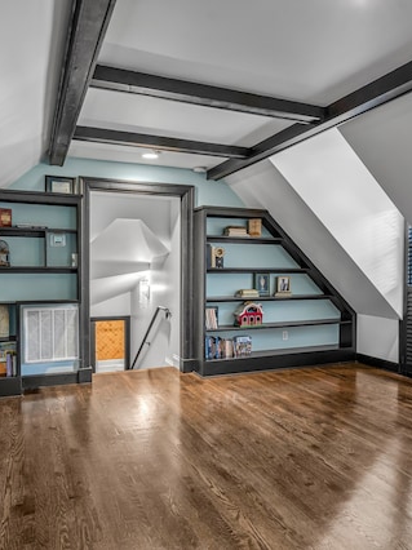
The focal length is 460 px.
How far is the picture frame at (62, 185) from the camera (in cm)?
468.8
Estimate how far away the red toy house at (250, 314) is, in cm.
546.9
